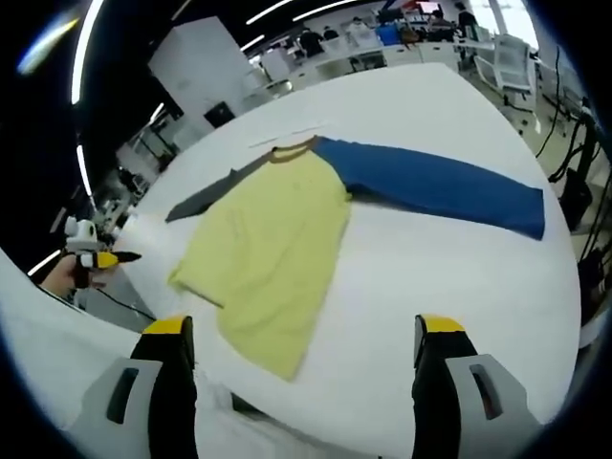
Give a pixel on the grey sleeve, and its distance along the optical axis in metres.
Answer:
(206, 199), 0.528 metres

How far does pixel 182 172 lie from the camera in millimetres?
995

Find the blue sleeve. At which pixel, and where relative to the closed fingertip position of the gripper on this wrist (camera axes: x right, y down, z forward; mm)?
(435,185), offset (164, -114, 95)

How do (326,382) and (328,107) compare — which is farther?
(328,107)

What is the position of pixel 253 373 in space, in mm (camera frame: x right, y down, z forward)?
(-56, 165, 185)

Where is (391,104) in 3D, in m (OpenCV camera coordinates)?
(0.225, -0.317, 0.409)

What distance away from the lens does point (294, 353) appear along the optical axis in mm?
183

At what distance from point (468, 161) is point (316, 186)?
0.824ft

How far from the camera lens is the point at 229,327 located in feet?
0.771

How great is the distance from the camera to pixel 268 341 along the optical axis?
20.2cm

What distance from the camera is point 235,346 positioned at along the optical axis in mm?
215

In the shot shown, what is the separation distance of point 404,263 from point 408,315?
55 mm

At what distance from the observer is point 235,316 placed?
240mm

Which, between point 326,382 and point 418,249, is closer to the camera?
point 326,382

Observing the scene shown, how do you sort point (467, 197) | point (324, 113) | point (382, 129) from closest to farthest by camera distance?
point (467, 197), point (382, 129), point (324, 113)

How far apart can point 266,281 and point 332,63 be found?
3088 millimetres

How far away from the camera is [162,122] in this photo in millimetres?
3219

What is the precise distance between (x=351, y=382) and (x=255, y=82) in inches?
116.46

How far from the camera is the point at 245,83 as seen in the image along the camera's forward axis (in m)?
2.168
